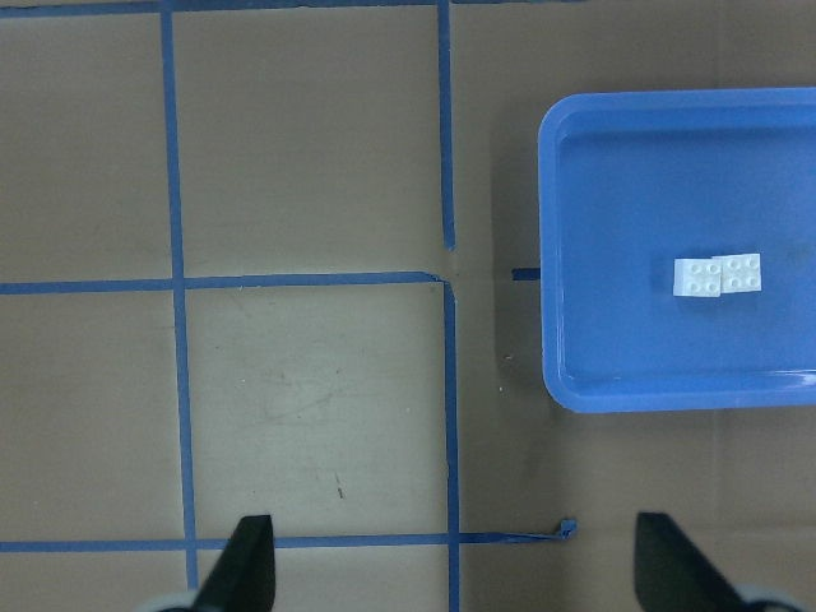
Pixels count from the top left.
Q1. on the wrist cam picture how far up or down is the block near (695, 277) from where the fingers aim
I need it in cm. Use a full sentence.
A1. For the arm to point straight at the block near (695, 277), its up/down shift in the gripper's own frame is 4.5 centimetres up.

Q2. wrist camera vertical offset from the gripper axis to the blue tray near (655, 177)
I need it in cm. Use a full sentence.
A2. To bring the jaws onto the blue tray vertically in the wrist view, the gripper should travel 13.1 centimetres up.

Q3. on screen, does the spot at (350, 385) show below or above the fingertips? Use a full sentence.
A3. The spot at (350, 385) appears above the fingertips in the picture.

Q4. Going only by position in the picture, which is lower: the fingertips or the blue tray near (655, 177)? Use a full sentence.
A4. The fingertips are lower in the picture.

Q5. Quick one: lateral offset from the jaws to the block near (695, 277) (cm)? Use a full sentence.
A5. With respect to the gripper tips, the lateral displacement of the block near (695, 277) is 22.8 centimetres to the right.

